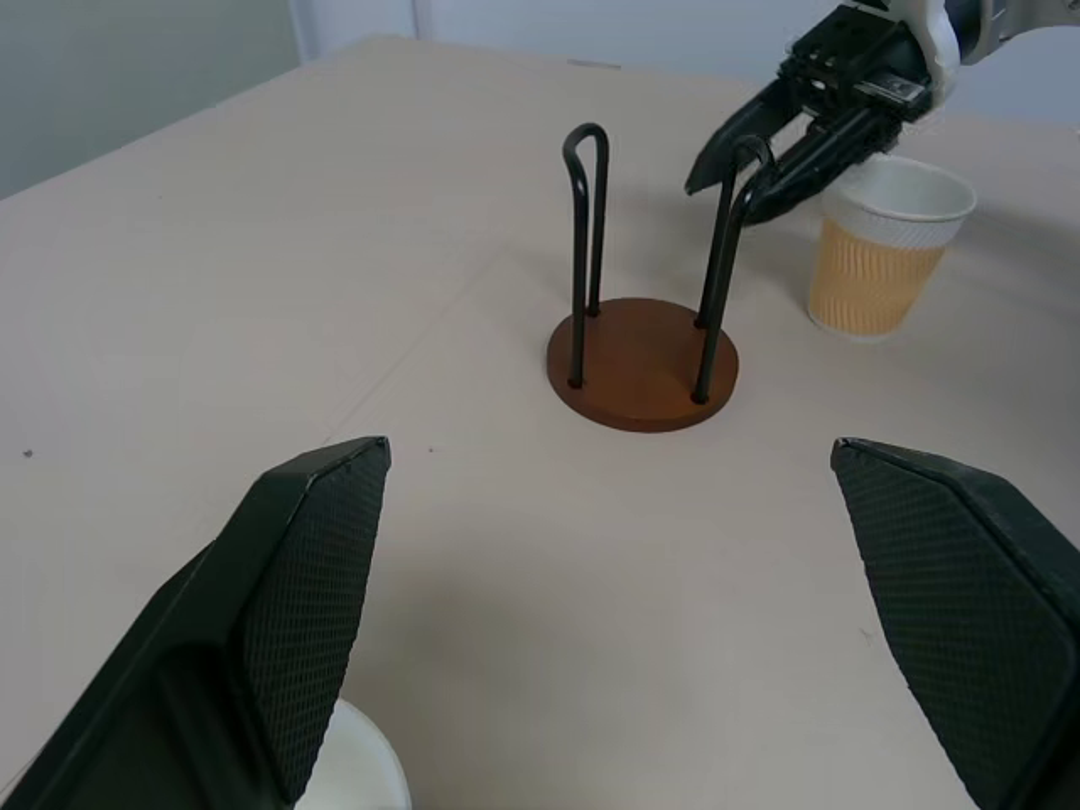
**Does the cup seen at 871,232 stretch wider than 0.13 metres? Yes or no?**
no

